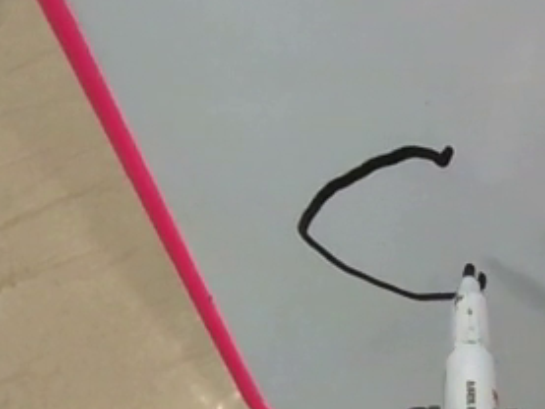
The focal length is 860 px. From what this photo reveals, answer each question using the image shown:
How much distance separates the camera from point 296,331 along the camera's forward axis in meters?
0.247

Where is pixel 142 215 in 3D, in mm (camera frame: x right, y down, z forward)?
(-47, 5, 350)

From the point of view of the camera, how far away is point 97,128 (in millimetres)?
368

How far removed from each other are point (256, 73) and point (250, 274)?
6.5cm

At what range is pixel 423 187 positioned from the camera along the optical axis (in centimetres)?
19.7

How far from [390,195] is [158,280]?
159 mm

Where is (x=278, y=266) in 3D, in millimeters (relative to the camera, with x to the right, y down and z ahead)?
(2, 16, 230)

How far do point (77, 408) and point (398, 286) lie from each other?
168mm

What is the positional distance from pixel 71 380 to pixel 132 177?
151mm

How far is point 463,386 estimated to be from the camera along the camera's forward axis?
0.137m

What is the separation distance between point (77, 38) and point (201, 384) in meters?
0.163

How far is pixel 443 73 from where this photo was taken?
0.573 ft

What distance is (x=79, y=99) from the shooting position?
374 mm

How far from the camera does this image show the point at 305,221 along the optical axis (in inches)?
8.48

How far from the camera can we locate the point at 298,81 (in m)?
0.187

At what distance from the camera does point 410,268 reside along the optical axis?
216mm

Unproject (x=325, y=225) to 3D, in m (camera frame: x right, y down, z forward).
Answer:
(0.014, 0.005, 0.214)
